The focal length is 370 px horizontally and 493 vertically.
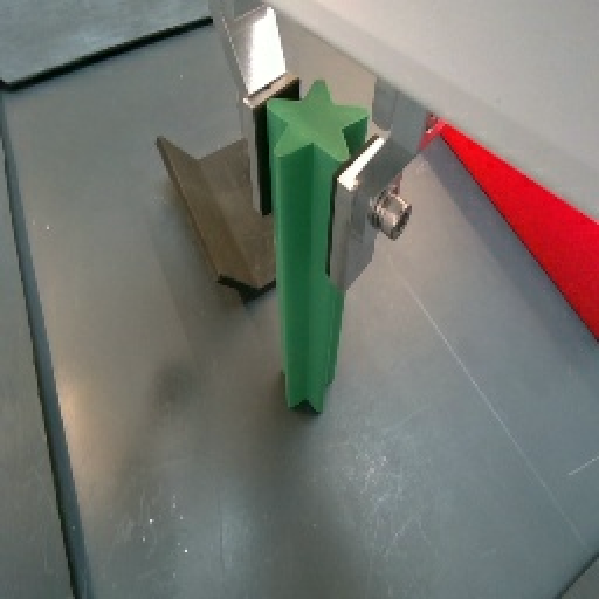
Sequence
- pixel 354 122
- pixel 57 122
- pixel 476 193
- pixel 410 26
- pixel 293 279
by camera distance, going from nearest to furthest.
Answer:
1. pixel 410 26
2. pixel 354 122
3. pixel 293 279
4. pixel 476 193
5. pixel 57 122

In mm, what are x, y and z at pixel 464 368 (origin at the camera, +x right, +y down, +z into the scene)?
(117, 35, 248)

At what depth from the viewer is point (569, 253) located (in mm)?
260

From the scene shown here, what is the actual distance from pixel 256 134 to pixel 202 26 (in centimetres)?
36.5

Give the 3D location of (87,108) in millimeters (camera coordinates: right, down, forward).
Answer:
(-205, -143, 361)

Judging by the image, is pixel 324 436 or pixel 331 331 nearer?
pixel 331 331

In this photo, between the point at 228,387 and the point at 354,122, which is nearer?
the point at 354,122

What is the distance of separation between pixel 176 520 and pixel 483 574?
0.171 meters

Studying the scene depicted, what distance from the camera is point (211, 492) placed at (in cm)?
21.3

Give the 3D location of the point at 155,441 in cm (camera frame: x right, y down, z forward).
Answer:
(-8.5, 6.6, 22.5)

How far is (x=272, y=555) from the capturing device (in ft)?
0.656

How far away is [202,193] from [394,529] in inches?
8.70

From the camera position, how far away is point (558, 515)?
209mm

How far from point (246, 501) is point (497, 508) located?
0.146 m

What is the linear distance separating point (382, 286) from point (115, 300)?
0.198m

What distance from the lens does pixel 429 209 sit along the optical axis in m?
0.308

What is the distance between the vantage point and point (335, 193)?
111 millimetres

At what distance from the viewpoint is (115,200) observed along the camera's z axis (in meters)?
0.310

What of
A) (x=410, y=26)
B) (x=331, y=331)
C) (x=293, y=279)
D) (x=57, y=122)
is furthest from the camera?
(x=57, y=122)

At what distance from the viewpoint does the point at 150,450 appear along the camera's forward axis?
22.3 centimetres

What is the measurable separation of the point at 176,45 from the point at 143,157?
141mm

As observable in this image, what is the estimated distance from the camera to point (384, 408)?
9.28 inches

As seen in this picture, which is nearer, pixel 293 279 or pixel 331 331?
pixel 293 279
